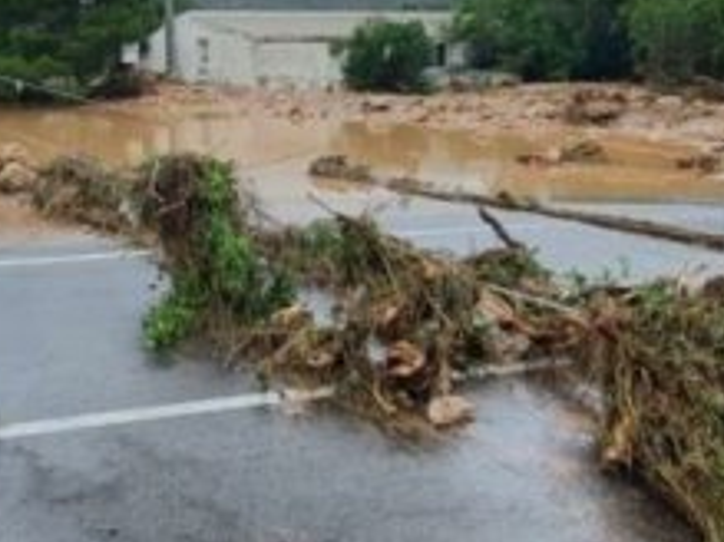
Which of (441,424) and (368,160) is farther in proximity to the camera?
(368,160)

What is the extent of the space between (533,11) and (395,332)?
30.0 meters

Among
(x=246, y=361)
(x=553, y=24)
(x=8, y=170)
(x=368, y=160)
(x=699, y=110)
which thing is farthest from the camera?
(x=553, y=24)

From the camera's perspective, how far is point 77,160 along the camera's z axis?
32.1 ft

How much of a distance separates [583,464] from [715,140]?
15116mm

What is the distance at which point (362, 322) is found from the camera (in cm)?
526

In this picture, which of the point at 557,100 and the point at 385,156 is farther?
the point at 557,100

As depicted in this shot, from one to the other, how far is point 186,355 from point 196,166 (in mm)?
1170

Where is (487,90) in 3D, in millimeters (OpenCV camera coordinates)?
(3328, -4901, 30613)

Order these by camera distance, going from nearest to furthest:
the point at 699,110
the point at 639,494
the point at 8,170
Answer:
the point at 639,494 → the point at 8,170 → the point at 699,110

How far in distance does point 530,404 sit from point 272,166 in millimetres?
11387

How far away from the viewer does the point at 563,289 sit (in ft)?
19.2

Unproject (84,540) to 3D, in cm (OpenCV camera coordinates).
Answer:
(-94, 91, 368)

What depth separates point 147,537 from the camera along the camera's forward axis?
12.2ft

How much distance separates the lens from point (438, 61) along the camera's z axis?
36.7 metres

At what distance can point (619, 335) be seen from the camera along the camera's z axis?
4532 millimetres

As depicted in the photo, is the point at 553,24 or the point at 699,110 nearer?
the point at 699,110

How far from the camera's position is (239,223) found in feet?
19.9

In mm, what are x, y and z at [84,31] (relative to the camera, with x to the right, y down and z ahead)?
(-7525, -6462, 29334)

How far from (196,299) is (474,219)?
4.18 m

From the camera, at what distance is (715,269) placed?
7.23m

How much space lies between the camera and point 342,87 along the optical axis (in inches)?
1390

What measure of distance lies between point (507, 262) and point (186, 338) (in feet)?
5.69
